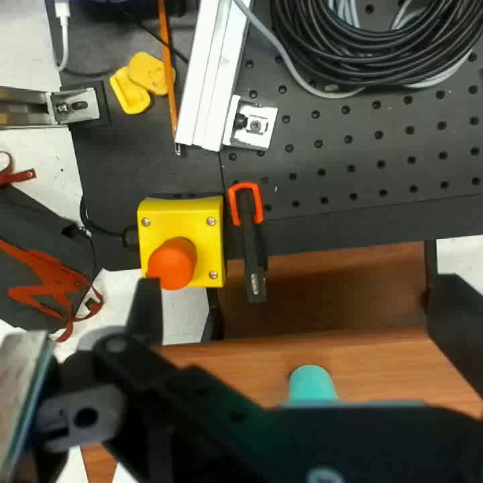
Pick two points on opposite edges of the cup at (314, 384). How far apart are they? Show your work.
Physical size: about 3.9 cm
Endpoints: (289, 385), (333, 384)
Size in the image = sqrt((333 - 289)^2 + (385 - 384)^2) = 44 px
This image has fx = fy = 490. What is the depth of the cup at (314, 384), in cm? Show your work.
Distance = focal length * physical size / size in the image = 490 * 3.9 / 44 = 43.4 cm
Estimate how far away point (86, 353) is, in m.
0.118
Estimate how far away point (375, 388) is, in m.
0.460
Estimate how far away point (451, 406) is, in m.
0.455
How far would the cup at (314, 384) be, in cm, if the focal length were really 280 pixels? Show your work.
Distance = focal length * physical size / size in the image = 280 * 3.9 / 44 = 24.8 cm
